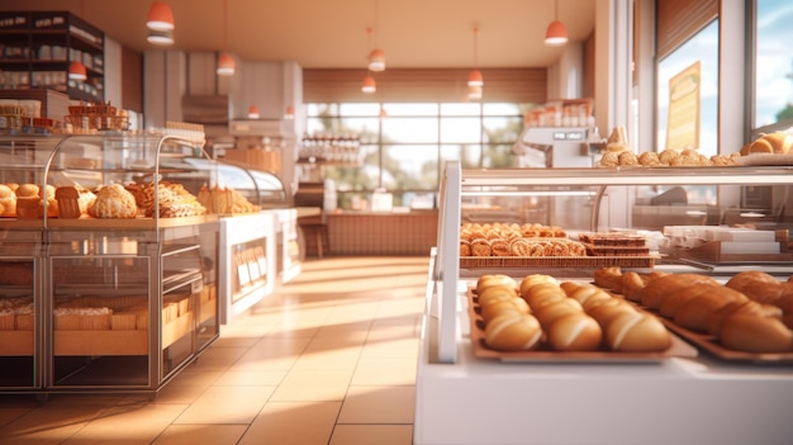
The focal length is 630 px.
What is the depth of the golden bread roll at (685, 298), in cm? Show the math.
Opposite edges: (663, 299), (721, 287)
Physical size ≈ 14.5 cm
Apparent size = √((721 - 663)² + (299 - 287)²) = 59 px
Depth = focal length · physical size / apparent size = 630 · 14.5 / 59 = 154.8 cm
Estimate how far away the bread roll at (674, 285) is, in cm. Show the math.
Opposite edges: (641, 303), (709, 276)
Physical size ≈ 19.3 cm
Apparent size = √((709 - 641)² + (303 - 276)²) = 73 px
Depth = focal length · physical size / apparent size = 630 · 19.3 / 73 = 166.6 cm
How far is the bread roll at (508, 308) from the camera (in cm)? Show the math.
Opposite edges: (480, 313), (526, 303)
Physical size ≈ 11.0 cm
Apparent size = √((526 - 480)² + (313 - 303)²) = 47 px
Depth = focal length · physical size / apparent size = 630 · 11.0 / 47 = 147.4 cm
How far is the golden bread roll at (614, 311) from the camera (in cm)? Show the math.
Opposite edges: (584, 306), (639, 312)
Physical size ≈ 12.2 cm
Apparent size = √((639 - 584)² + (312 - 306)²) = 55 px
Depth = focal length · physical size / apparent size = 630 · 12.2 / 55 = 139.7 cm
